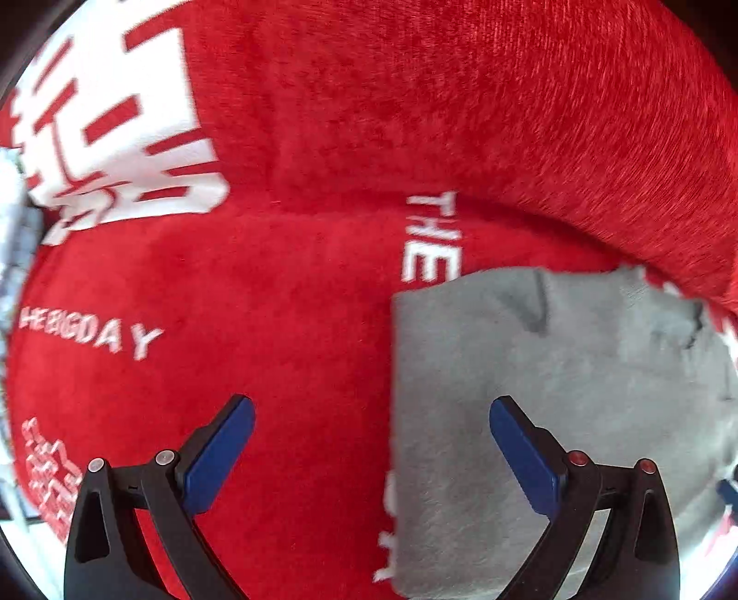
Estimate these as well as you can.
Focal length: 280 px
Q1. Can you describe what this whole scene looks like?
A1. A folded grey cloth lies on a plush red surface decorated with white lettering and a large white character-like design. Another raised, fuzzy red area curves across the top. Two dark gripper fingers with blue pads reach in from the bottom.

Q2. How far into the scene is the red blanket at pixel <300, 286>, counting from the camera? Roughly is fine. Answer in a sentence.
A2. It's roughly 173mm from the lens.

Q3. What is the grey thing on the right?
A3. A folded piece of cloth

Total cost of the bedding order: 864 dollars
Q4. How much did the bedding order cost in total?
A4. 864 dollars

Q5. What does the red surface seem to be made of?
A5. Soft, plush fabric

